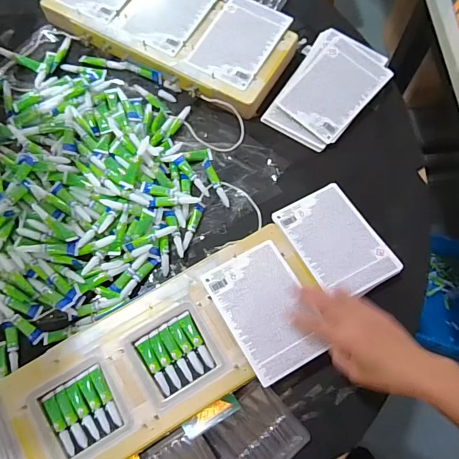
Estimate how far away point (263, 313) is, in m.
0.501
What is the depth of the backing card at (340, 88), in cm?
63.5
